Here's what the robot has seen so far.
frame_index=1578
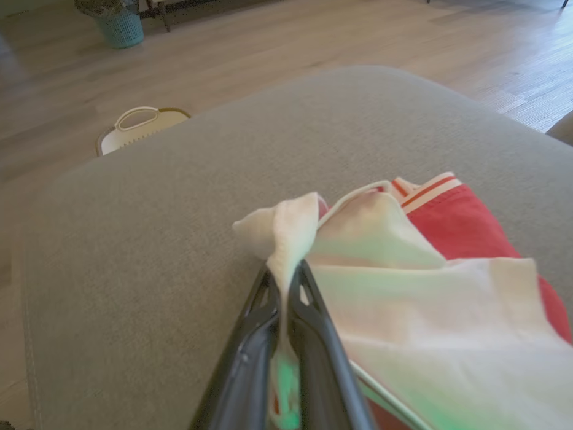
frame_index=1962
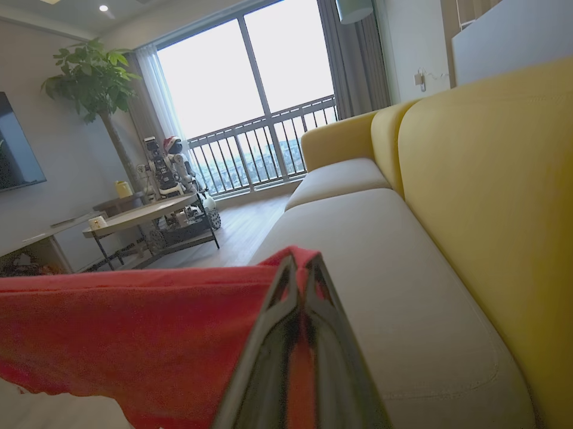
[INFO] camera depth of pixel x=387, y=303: 49.0 centimetres
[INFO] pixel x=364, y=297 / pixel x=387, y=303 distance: 4.8 centimetres
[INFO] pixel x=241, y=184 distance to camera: 412.3 centimetres
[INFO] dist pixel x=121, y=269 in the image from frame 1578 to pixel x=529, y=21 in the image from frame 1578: 210.1 centimetres
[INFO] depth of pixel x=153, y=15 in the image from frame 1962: 340.3 centimetres
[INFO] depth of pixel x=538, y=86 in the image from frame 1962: 38.1 centimetres
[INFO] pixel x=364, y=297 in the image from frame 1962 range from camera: 52.6 centimetres
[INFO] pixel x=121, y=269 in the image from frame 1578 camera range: 24.4 centimetres
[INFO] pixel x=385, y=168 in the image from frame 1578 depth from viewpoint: 27.6 centimetres
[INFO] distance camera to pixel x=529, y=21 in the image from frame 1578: 153.2 centimetres
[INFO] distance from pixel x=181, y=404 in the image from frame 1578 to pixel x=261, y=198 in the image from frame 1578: 16.8 centimetres
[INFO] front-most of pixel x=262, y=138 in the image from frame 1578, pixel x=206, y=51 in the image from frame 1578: pixel x=262, y=138 in the image from frame 1578
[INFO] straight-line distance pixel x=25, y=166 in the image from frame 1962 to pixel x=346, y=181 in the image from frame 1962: 254.3 centimetres
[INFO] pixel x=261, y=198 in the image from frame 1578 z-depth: 27.2 centimetres
